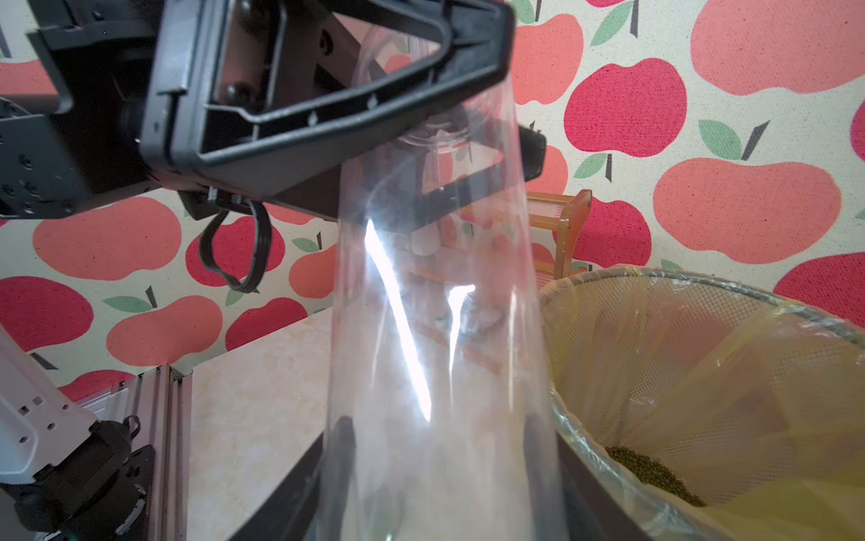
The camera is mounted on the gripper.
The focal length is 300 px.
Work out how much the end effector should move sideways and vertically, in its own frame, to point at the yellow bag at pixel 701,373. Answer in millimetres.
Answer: Right by 269 millimetres, down by 144 millimetres.
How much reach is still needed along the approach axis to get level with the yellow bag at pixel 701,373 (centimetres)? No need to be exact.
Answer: 17 centimetres.
